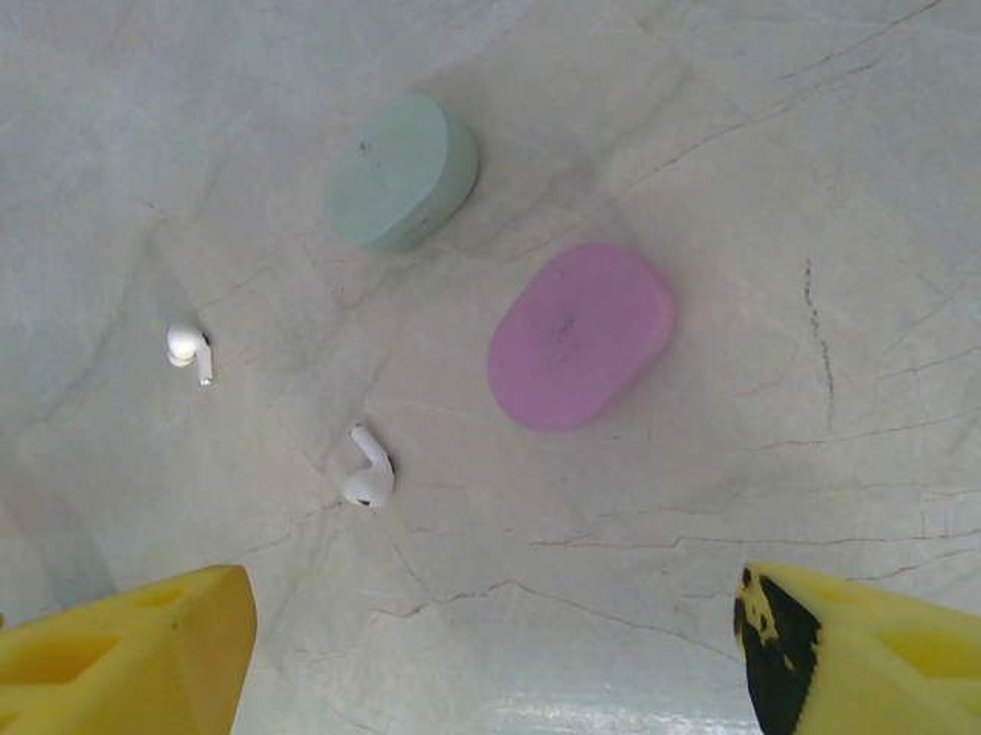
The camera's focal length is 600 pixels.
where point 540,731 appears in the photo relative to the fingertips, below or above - Below.
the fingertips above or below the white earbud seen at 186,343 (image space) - Below.
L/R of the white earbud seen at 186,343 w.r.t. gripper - Left.
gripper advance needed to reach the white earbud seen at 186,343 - 0.197 m.
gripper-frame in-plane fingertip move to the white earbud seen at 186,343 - 0.146 m left, then 0.044 m down.
